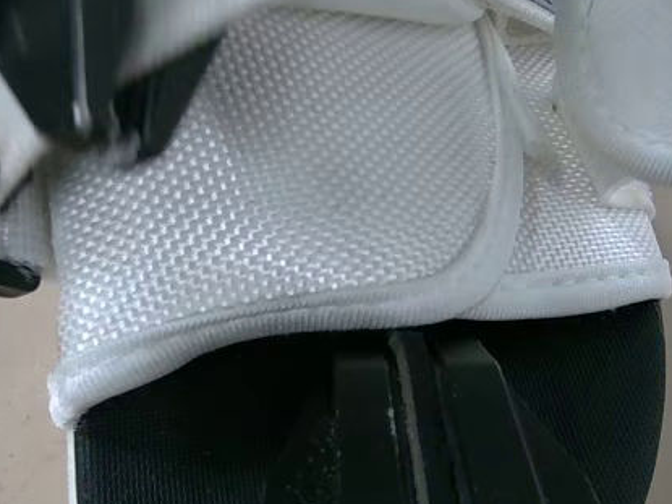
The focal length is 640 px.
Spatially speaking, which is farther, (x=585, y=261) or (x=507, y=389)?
(x=585, y=261)

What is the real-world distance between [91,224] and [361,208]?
0.108ft

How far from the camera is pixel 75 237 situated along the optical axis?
2.94 inches

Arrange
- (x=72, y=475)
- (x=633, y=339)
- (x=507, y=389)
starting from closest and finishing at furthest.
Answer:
(x=507, y=389), (x=72, y=475), (x=633, y=339)

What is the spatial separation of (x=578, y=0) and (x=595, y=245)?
37mm

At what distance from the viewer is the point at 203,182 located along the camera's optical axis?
2.99 inches

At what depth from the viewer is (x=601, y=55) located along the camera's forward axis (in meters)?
0.082

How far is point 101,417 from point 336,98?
0.053 m

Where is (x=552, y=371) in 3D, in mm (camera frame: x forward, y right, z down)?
(107, 37, 20)

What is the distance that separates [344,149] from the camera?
84mm

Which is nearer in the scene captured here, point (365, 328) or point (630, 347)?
point (365, 328)

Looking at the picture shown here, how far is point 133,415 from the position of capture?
86mm

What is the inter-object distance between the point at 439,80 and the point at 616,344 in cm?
5.7

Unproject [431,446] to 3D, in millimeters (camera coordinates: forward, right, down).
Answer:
(61, 9, 19)

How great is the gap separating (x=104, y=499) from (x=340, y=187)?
51 mm

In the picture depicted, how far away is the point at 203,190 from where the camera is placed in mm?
76

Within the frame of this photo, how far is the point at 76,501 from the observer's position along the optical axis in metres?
0.083

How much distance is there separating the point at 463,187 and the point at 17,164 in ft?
0.182

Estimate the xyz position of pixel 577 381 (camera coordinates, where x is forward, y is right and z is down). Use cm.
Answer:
(10.7, 4.2, 2.2)

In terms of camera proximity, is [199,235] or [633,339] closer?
[199,235]

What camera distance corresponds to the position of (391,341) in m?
0.080

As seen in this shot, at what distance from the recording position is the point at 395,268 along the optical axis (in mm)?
80

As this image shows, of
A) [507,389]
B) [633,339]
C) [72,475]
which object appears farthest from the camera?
[633,339]
